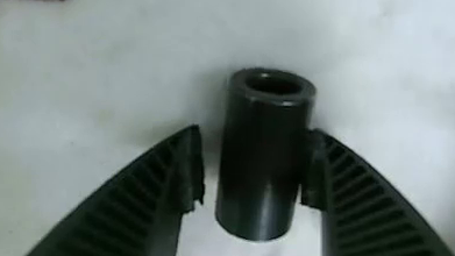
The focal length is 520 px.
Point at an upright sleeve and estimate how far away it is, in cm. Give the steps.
Location: (265, 172)
Edges: (256, 241), (273, 69)
Span in pixels = sqrt((273 - 256)^2 + (241 - 69)^2) = 173 px
Actual span ≈ 4.3 cm
Distance = focal length * actual span / span in pixels = 520 * 4.3 / 173 = 12.9 cm
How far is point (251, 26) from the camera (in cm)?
12.9
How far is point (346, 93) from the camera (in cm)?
13.7
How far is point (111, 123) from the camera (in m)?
0.138
